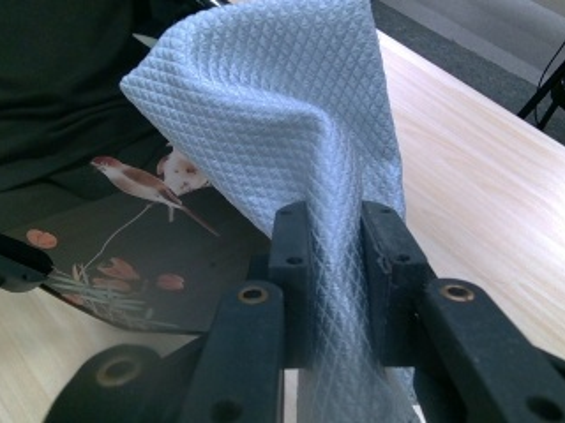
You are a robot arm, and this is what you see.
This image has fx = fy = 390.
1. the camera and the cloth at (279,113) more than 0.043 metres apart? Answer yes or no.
Yes
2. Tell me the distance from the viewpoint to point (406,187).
Roughly 0.360 metres
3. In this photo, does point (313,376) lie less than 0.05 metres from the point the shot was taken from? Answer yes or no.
No
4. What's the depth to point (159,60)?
Roughly 0.100 metres
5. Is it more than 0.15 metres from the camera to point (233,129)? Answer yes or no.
No
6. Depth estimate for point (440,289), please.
Roughly 0.068 metres
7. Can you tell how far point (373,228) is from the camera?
Roughly 0.088 metres
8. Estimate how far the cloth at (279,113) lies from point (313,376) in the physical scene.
Roughly 0.065 metres
